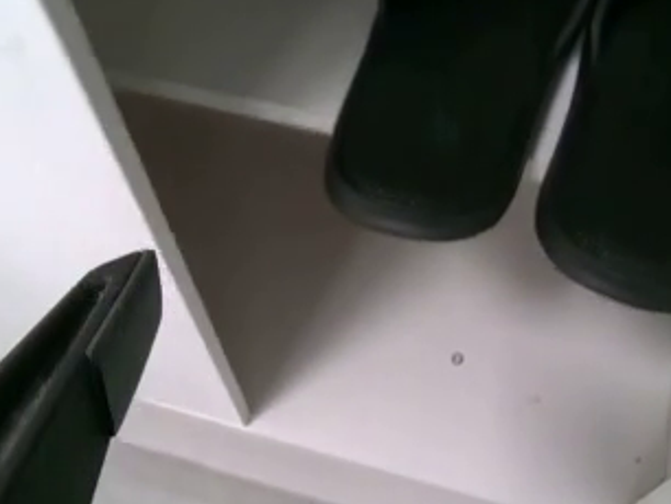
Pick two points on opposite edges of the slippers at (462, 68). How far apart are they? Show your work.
True span ≈ 6.5 cm
Edges: (366, 43), (553, 92)
Span in pixels = √((553 - 366)² + (92 - 43)²) = 193 px
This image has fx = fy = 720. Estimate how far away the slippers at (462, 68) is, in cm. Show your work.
Depth = focal length · true span / span in pixels = 720 · 6.5 / 193 = 24.2 cm
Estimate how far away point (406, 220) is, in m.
0.222
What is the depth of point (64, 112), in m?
0.191
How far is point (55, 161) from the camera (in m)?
0.216
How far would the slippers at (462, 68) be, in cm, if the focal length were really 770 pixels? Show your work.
Depth = focal length · true span / span in pixels = 770 · 6.5 / 193 = 25.9 cm
